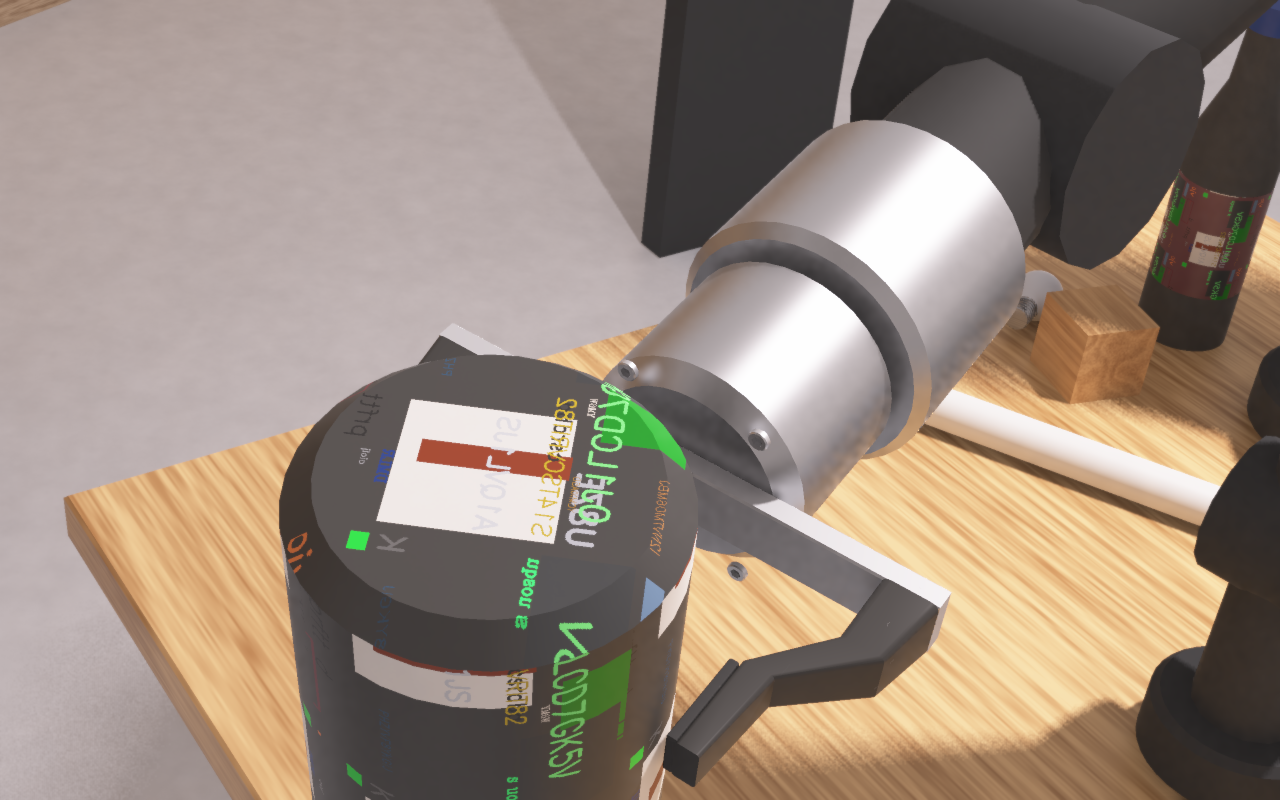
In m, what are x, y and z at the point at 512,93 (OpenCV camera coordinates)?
(-0.242, -0.582, 3.381)

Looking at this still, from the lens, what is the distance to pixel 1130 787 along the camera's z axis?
842 mm

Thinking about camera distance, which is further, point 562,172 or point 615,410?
point 562,172

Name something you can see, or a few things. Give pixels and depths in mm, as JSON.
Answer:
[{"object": "bottle", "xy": [1219, 200], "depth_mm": 1110}]

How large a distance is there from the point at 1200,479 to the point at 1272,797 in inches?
9.45

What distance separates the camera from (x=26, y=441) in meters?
2.375

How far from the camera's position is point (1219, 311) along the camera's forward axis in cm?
115.7

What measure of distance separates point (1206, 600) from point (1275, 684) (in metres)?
0.160

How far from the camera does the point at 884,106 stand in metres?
0.500

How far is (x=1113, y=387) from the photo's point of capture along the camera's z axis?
111.1cm

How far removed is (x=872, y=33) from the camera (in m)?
0.500

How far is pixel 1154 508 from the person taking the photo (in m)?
1.019

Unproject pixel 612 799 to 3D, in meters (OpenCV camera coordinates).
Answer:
(-0.005, 0.076, 0.338)

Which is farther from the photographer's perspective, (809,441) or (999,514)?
(999,514)

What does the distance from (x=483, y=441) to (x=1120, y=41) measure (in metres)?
0.238

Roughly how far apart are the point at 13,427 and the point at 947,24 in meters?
2.127

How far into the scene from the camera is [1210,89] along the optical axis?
3694 mm

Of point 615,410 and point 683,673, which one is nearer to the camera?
point 615,410
